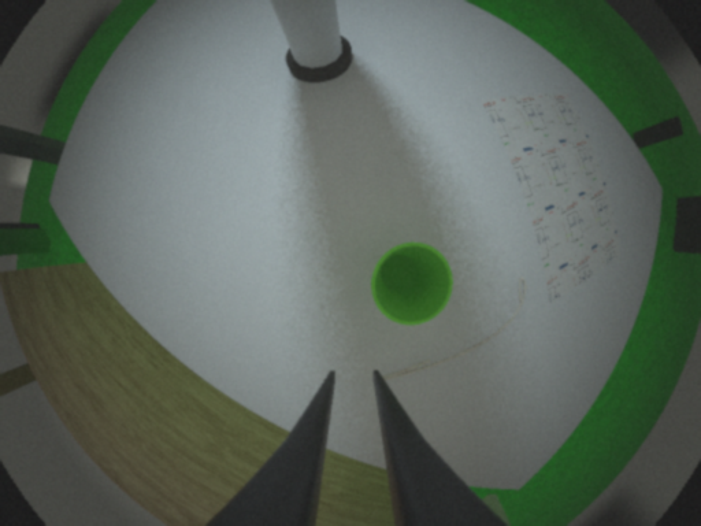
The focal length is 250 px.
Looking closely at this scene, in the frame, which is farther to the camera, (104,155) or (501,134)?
(104,155)

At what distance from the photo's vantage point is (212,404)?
490mm

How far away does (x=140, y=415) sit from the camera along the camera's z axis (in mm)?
320

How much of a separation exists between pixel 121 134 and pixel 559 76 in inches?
32.00

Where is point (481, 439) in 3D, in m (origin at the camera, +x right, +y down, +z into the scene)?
(0.209, 0.281, 0.291)

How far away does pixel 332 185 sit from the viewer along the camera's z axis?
276mm

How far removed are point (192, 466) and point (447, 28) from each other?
892 millimetres

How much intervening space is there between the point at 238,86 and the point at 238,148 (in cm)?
10.6

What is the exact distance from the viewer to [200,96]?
275 mm

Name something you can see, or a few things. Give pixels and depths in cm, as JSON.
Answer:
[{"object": "cup", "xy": [411, 284], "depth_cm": 27.6}]

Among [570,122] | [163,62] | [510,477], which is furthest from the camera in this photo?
[510,477]

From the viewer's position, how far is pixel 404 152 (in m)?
0.27

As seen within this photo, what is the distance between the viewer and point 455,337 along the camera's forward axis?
0.923 feet

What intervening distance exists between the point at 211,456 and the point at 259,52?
2.425 ft

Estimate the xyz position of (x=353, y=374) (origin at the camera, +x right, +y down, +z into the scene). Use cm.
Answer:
(0.4, 14.0, 29.1)

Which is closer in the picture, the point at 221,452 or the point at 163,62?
the point at 163,62

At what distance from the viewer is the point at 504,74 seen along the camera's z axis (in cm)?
24.9

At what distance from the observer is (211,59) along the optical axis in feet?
0.89
